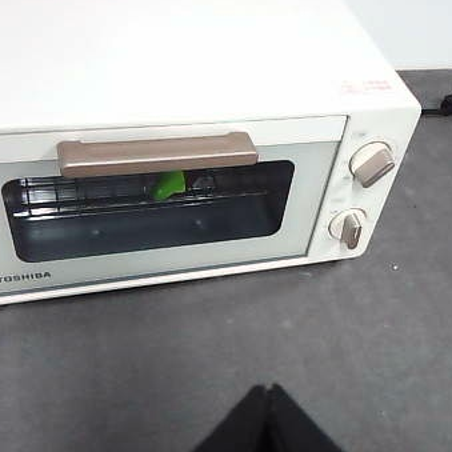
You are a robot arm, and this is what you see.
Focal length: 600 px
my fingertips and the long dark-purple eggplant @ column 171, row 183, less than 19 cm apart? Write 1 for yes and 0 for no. 0
